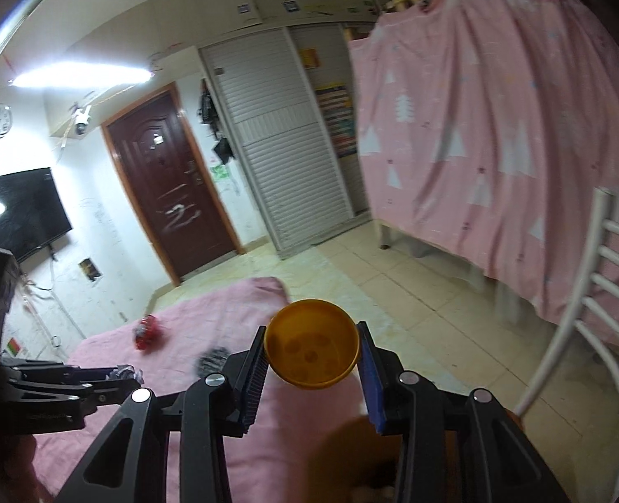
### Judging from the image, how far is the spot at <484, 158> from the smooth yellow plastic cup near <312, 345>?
109.4 cm

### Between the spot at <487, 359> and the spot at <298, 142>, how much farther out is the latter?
113.9 cm

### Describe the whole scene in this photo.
A black gripper holds a yellow-orange cup in a tiled room, above a surface covered with pink cloth. Behind it are a dark reddish-brown door, a tall shuttered cabinet, and a pink curtain with white tree shapes. A bright tube light shines at the upper left.

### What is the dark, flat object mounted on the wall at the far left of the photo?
A television or screen

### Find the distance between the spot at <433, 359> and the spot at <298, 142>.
179.2 cm

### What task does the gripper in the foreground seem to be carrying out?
Picking up or moving a cup

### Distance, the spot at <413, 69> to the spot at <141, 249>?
279.7 cm

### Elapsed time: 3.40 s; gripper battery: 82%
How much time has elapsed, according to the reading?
3.40 s

